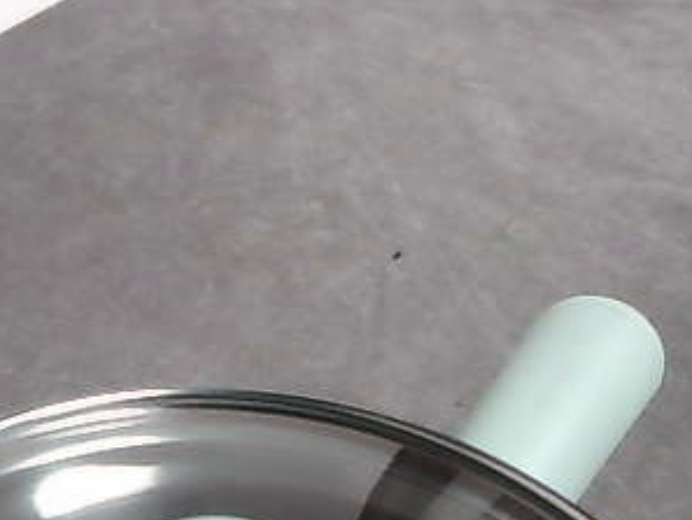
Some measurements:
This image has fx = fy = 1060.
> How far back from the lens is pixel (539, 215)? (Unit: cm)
49.6
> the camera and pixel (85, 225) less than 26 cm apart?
No
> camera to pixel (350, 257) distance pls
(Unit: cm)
46.4
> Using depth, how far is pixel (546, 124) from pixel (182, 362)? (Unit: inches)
9.7
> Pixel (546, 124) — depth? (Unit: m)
0.559
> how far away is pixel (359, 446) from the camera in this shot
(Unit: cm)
19.0
